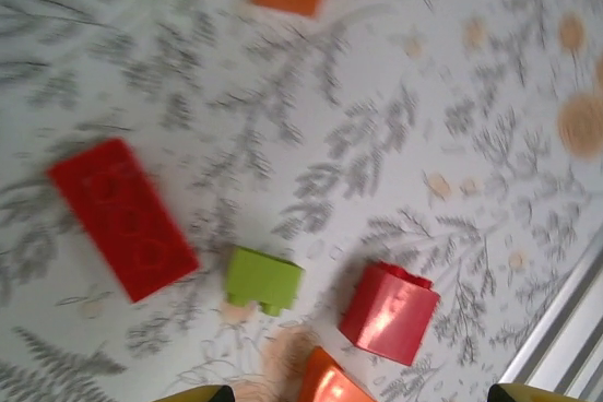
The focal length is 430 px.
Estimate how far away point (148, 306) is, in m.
0.202
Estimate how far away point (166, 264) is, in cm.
18.2
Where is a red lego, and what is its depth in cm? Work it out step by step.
Pixel: (103, 182)
Edge pixels: (83, 152), (165, 285)
Apparent size = sqrt((165 - 83)^2 + (285 - 152)^2) = 156 px
Physical size ≈ 6.3 cm
Depth = focal length * physical size / apparent size = 430 * 6.3 / 156 = 17.4 cm
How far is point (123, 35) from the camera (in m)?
0.192
